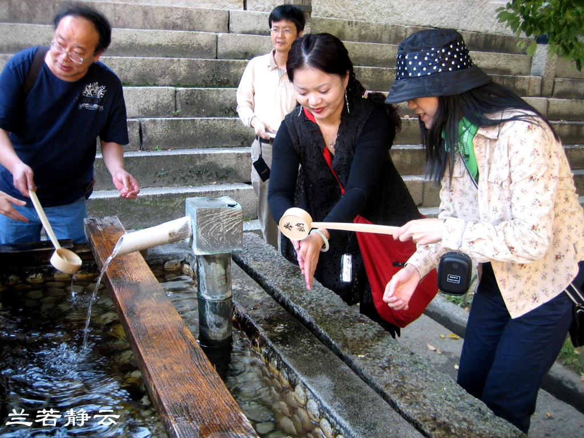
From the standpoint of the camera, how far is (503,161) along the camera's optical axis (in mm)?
1416

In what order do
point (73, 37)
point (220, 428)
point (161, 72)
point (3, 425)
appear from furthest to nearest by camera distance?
point (161, 72)
point (73, 37)
point (3, 425)
point (220, 428)

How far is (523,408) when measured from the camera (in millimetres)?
1611

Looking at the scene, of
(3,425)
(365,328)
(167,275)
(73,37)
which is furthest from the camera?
(167,275)

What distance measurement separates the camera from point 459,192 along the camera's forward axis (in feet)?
5.57

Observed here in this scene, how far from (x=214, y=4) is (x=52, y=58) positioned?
4534mm

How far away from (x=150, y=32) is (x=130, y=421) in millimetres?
4929

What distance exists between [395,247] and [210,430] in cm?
124

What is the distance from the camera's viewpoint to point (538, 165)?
135cm

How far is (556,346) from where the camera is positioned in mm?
1574

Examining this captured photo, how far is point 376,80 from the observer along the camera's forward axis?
6.17 m

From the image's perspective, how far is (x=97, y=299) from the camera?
7.88 ft

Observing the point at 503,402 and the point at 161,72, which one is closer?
the point at 503,402

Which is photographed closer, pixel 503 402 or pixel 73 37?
pixel 503 402

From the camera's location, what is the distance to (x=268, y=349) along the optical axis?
1791 mm

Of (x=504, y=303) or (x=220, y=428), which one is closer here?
(x=220, y=428)

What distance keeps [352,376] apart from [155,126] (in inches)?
156

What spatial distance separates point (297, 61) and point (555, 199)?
1.08m

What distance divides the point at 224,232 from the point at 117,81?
1.50 metres

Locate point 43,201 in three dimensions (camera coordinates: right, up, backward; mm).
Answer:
(-1325, 93, -2580)

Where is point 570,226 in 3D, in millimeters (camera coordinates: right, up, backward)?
(876, -22, -1524)

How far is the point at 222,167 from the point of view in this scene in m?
4.96

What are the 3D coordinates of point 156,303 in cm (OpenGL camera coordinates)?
(-52, -32, -185)
